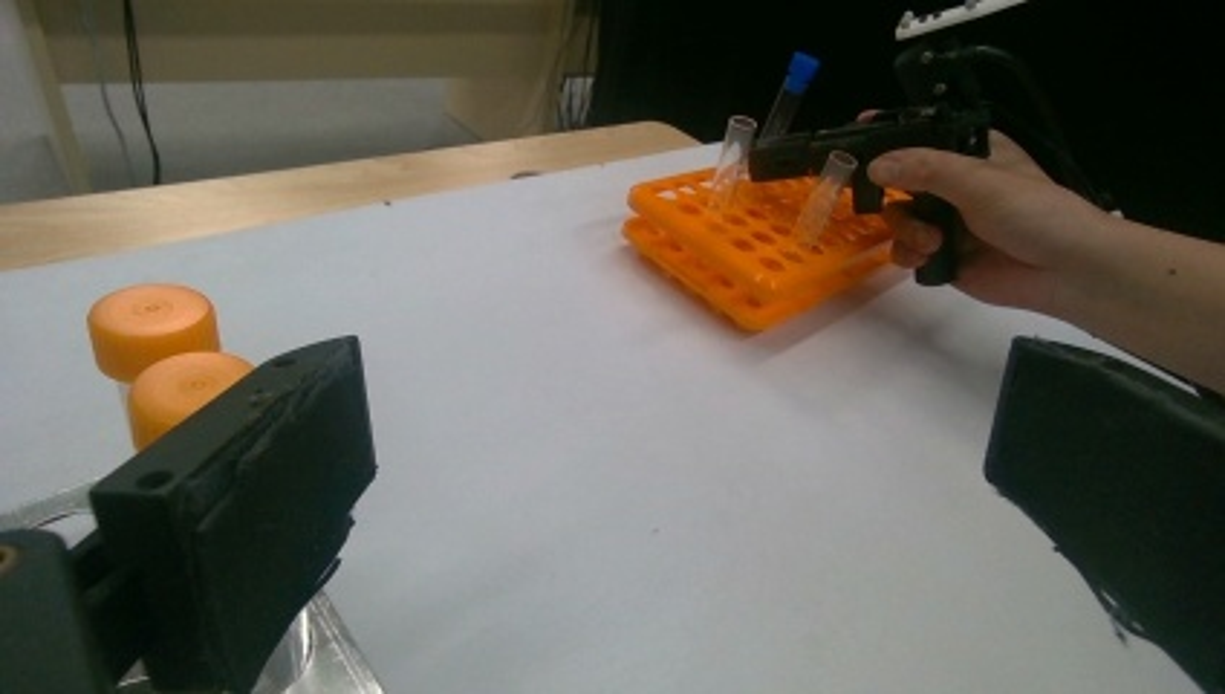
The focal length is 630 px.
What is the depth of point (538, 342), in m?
0.343
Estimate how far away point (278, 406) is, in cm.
7.0
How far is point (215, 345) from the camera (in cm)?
12.8
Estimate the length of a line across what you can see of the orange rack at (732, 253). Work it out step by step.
Physical size ≈ 18.2 cm
Edges: (632, 241), (883, 263)
Size in pixels = √((883 - 632)² + (263 - 241)²) = 252 px
